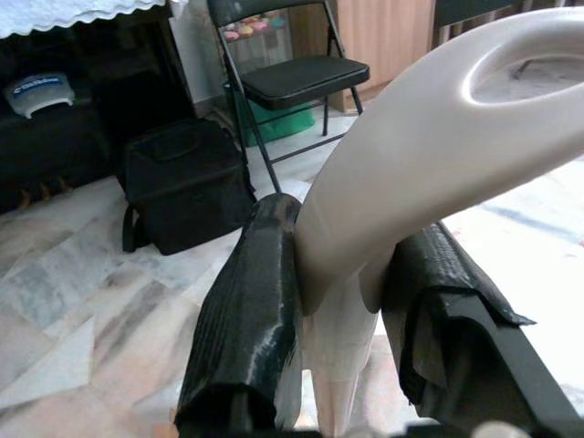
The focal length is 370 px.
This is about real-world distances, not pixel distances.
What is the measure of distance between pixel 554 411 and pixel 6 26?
1.386 metres

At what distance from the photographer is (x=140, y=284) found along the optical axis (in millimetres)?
1097

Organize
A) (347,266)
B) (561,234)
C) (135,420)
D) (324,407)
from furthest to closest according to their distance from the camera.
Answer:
(561,234)
(135,420)
(324,407)
(347,266)

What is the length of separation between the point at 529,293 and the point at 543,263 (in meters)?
0.118

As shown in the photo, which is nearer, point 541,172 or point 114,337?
point 541,172

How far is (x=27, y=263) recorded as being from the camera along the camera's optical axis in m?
1.239

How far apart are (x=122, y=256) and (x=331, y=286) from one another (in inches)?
50.09

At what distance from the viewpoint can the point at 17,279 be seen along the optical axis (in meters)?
1.183

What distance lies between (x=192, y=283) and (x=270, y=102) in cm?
57.2

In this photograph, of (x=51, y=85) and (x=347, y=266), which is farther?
(x=51, y=85)

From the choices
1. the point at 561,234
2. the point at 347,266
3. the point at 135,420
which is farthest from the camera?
the point at 561,234

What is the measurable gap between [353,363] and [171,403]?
0.853 metres

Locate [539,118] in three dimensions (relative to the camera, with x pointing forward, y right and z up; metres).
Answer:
(0.072, 0.049, 0.019)

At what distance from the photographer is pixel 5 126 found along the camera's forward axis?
105.6cm

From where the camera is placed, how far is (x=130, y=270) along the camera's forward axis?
1.147 metres

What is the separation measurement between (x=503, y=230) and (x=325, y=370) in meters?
1.138

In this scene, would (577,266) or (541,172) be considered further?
(577,266)

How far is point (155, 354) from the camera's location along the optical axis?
913 mm

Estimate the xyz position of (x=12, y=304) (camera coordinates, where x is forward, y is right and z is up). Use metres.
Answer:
(1.102, -0.846, -0.270)

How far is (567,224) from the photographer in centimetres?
105.6

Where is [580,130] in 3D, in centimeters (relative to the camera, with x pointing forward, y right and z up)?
(7.0, 5.5, 1.6)

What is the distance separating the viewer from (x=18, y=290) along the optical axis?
3.749 ft

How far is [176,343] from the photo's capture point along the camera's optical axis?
0.926 m
